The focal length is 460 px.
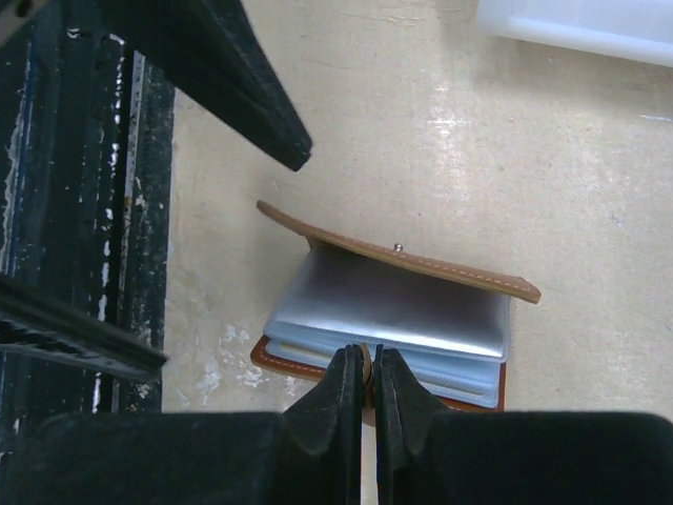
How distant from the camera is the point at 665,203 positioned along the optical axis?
20.7cm

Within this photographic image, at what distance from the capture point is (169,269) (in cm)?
26.4

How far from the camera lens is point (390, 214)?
0.24 meters

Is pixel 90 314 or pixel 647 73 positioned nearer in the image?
pixel 647 73

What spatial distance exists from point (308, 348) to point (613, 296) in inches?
5.76

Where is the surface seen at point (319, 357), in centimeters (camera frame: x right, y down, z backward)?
(-0.6, 4.1, -17.9)

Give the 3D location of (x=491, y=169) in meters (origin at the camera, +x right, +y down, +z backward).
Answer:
(0.080, -0.042, -0.229)

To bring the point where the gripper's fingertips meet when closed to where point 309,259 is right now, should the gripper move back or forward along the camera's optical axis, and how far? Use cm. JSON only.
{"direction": "forward", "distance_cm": 6.2}

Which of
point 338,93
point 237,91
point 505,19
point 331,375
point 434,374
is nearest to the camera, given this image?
point 331,375

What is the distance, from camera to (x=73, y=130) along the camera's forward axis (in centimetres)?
28.9

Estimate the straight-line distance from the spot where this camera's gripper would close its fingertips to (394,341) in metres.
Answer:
0.03

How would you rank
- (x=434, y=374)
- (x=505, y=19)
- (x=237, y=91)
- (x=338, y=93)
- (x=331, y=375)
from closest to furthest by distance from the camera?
(x=331, y=375)
(x=237, y=91)
(x=434, y=374)
(x=505, y=19)
(x=338, y=93)

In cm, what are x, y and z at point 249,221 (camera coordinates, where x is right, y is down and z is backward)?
(-4.7, -1.7, -25.7)

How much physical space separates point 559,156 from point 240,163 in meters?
0.17

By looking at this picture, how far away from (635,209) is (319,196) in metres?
0.16

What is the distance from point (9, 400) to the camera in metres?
0.27

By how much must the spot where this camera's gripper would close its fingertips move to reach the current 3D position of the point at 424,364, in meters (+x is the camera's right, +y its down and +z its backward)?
(0.022, 0.014, -0.021)

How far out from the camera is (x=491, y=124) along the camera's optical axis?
0.23 meters

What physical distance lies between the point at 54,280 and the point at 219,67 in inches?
8.18

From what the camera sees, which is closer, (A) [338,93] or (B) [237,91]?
(B) [237,91]

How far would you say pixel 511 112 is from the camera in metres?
0.23

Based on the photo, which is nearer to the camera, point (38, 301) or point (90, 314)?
point (38, 301)

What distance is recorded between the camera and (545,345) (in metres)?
0.21

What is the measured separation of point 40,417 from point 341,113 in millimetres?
236

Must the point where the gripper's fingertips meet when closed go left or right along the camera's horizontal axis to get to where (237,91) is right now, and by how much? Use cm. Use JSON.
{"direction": "left", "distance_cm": 3.9}

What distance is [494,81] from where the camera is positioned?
236 millimetres

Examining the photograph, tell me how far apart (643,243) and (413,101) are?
136mm
